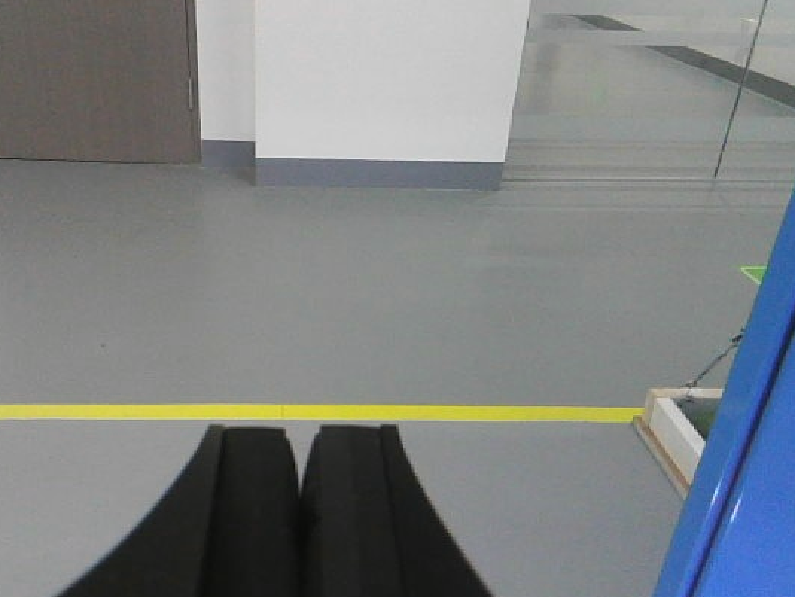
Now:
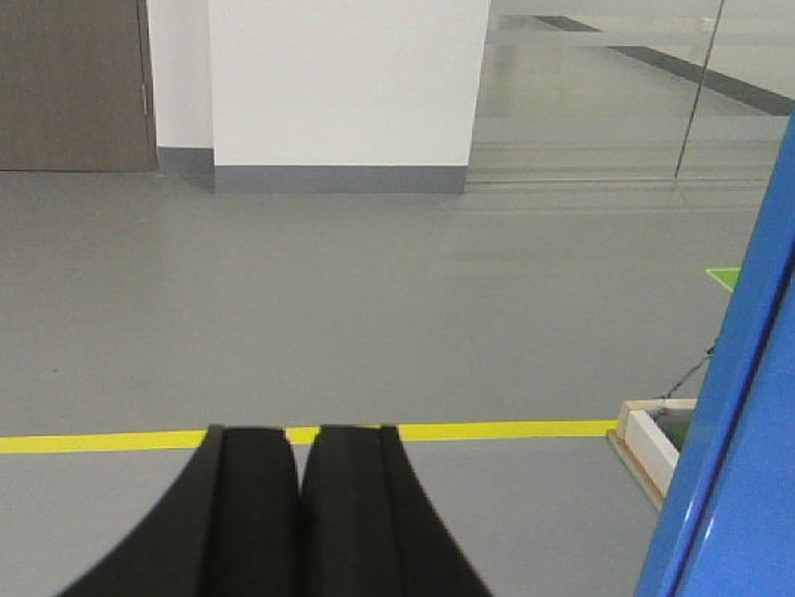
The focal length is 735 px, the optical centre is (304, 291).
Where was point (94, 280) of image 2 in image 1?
[139, 264]
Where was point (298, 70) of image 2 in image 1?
[339, 67]
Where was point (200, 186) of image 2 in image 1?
[241, 178]
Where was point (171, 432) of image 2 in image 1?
[209, 405]
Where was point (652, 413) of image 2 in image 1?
[678, 400]
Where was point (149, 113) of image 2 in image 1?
[194, 108]
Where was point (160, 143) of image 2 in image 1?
[203, 136]
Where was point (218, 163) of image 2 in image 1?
[259, 155]
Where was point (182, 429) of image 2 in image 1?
[219, 402]
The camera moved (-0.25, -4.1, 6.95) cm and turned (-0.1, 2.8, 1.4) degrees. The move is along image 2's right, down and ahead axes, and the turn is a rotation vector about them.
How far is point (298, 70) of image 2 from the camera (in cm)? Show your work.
Match in image 1: (339, 67)
Lens distortion: small
With the camera's turn undone = (339, 67) rotated by (0.1, -2.8, -1.4) degrees = (298, 65)
Shift in y = 65 − 70 = -5 px, too small to triangulate
Estimated depth ≈ 258.2 cm
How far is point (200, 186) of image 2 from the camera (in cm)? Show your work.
Match in image 1: (241, 178)
Lens distortion: small
With the camera's turn undone = (241, 178) rotated by (0.1, -2.8, -1.4) degrees = (202, 178)
Shift in y = 178 − 186 = -8 px, too small to triangulate
Estimated depth ≈ 281.8 cm
